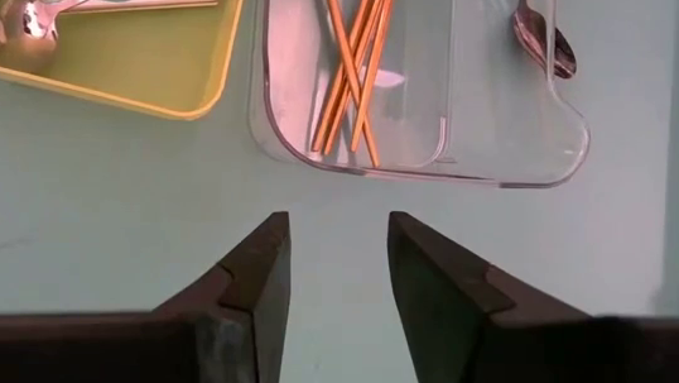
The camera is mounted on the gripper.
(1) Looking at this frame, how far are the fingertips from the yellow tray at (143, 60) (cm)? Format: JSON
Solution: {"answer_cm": 19.0}
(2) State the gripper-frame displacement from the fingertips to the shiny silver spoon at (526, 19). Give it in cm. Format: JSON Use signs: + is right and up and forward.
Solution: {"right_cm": 17.9, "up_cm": 5.1, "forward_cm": 26.3}
